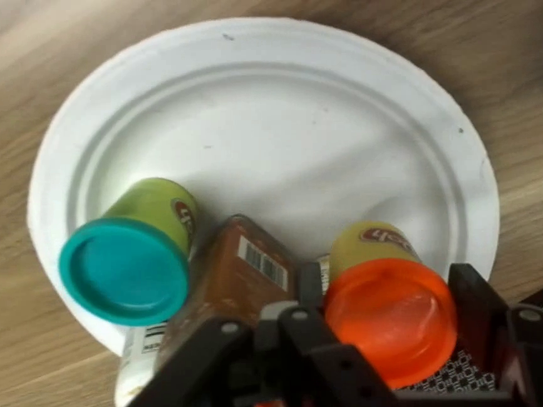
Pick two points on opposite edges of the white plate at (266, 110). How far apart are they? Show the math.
Physical size ≈ 19.7 cm
Edges: (28, 215), (470, 123)
Size in pixels = √((470 - 28)² + (215 - 123)²) = 451 px
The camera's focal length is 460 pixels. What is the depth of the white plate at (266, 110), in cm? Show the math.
Distance from the camera = focal length × physical size / size in pixels = 460 × 19.7 / 451 = 20.1 cm
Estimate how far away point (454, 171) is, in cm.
19.9
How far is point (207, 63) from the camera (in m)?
0.17
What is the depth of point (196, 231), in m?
0.23
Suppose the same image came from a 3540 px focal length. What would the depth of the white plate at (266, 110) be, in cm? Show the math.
Distance from the camera = focal length × physical size / size in pixels = 3540 × 19.7 / 451 = 154.6 cm
